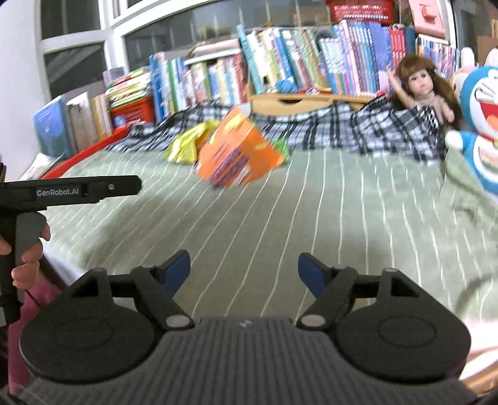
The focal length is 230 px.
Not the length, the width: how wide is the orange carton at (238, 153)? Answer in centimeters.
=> Roughly 11.3 cm.
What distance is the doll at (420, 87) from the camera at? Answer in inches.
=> Roughly 15.0 in.
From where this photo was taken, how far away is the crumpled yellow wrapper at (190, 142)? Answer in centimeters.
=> Roughly 40.3 cm.
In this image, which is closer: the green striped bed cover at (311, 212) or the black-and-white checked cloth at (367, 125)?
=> The green striped bed cover.
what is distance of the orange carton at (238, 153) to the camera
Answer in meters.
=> Roughly 0.339 m.
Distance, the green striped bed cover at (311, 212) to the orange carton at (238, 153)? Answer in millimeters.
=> Roughly 136 mm.
